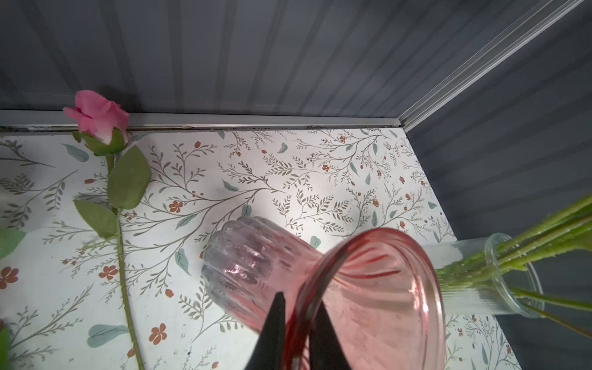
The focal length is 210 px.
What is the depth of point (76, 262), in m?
0.214
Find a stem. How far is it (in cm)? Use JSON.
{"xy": [521, 293], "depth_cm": 17.2}
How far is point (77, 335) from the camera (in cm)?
19.6
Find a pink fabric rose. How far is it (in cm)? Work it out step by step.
Location: (97, 114)
Endpoints: (90, 134), (108, 100)
Apparent size = √((108 − 90)² + (134 − 100)²) = 38 px
Physical size ≈ 4.1 cm
Distance = focal length × physical size ÷ apparent size = 210 × 4.1 ÷ 38 = 22.7 cm
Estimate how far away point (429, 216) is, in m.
0.484
